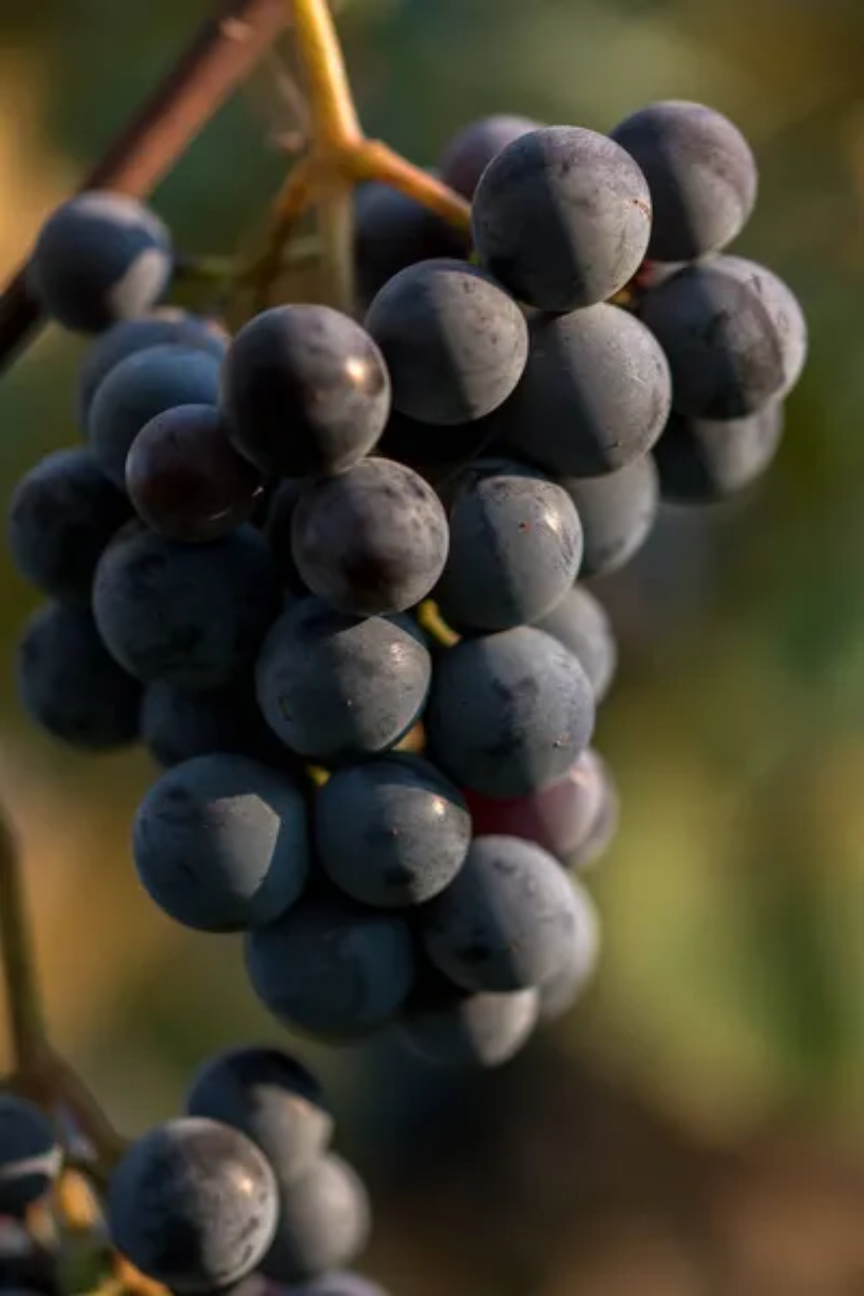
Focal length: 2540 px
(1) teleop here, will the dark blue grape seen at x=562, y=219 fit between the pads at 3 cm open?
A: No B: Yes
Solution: B
